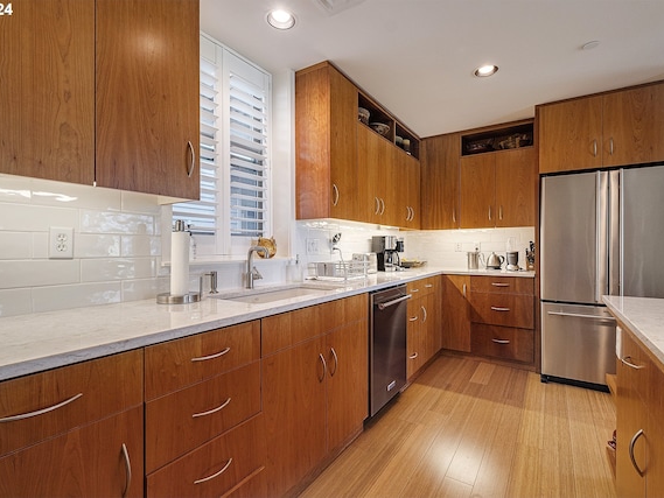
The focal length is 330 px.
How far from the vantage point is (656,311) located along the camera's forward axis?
128cm

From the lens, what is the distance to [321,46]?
6.79 feet

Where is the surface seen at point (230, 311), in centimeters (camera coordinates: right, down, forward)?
(-39, 24, 127)

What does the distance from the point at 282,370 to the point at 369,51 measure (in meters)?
1.99

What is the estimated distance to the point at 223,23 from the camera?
185 cm

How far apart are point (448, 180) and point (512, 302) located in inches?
58.9

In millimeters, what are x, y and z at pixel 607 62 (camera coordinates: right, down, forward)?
(1895, -1286, 2260)

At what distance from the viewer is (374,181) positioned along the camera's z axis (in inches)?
113

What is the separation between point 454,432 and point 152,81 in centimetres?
249

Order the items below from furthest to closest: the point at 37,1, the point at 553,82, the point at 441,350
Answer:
the point at 441,350
the point at 553,82
the point at 37,1

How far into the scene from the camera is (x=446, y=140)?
377 centimetres

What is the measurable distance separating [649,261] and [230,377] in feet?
10.2

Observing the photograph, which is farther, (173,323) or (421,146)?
(421,146)

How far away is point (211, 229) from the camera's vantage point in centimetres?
201

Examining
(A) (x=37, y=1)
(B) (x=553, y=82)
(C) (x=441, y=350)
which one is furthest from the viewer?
(C) (x=441, y=350)

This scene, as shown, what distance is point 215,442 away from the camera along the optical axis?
3.75 feet

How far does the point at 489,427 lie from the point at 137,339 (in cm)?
218

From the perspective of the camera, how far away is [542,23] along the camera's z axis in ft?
6.04

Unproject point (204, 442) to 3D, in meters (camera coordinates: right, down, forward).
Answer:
(-0.43, 0.65, 1.11)

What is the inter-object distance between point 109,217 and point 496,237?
12.1ft

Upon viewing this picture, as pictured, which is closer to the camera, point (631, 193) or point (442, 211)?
point (631, 193)

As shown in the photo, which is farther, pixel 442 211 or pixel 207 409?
pixel 442 211

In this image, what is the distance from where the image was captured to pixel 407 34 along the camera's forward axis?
1.93 metres
